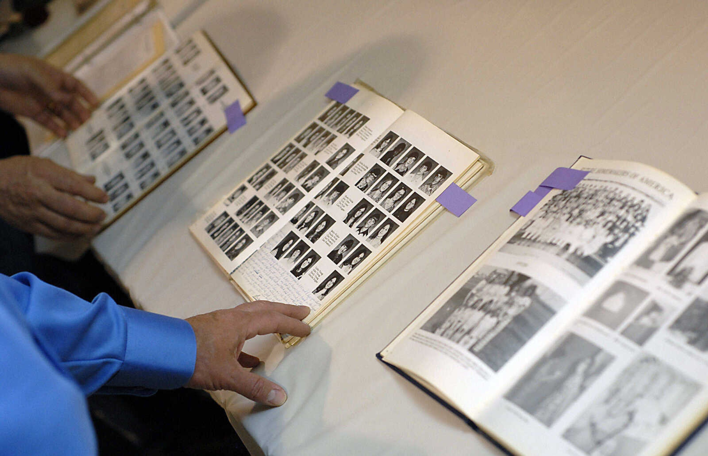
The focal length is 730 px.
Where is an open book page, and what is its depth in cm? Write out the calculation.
Location: (534, 282)
Endpoints: (422, 381), (660, 171)
Span in the image = sqrt((660 - 422)^2 + (381 - 171)^2) = 317 px
Real span: about 31.4 cm
Distance = focal length * real span / span in the image = 730 * 31.4 / 317 = 72.3 cm
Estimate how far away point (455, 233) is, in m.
0.837
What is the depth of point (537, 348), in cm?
69.2
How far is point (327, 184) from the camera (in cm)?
92.1
